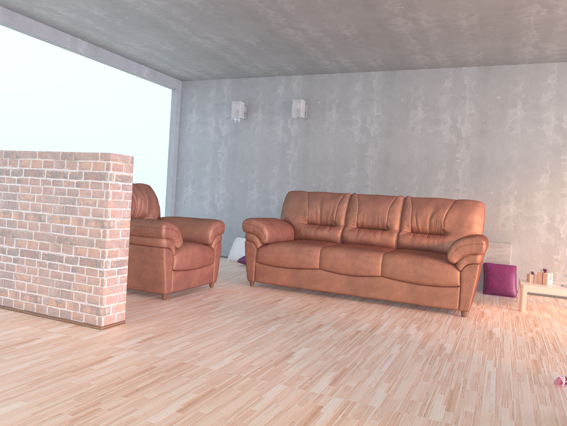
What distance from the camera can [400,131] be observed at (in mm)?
5843

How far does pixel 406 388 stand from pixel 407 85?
4306 millimetres

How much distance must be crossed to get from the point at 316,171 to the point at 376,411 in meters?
4.47

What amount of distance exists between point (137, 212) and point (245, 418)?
9.65 feet

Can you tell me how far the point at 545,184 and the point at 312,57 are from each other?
2.87 metres

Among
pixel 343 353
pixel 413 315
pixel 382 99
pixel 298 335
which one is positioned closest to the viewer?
pixel 343 353

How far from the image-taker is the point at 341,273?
4.31 m

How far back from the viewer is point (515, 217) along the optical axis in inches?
210

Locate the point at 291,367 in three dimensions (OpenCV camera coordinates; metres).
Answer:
(0.04, 0.78, 2.49)

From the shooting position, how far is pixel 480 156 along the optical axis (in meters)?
5.48

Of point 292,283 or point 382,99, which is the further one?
point 382,99

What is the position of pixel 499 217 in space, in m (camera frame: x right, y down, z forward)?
(2.37, 0.05, 5.40)

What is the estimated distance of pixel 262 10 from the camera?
425cm

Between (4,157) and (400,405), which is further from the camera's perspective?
(4,157)

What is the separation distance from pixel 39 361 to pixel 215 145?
4841 mm

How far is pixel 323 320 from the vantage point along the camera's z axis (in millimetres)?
3530

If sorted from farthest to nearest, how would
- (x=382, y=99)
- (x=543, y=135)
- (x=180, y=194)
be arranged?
1. (x=180, y=194)
2. (x=382, y=99)
3. (x=543, y=135)

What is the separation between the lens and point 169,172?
710cm

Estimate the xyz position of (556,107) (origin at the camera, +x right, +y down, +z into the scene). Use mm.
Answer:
(2881, -1106, 5177)

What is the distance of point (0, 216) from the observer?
10.8ft

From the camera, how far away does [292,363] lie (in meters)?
2.54

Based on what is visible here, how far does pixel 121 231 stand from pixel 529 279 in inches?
141

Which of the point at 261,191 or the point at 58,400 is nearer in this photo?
the point at 58,400
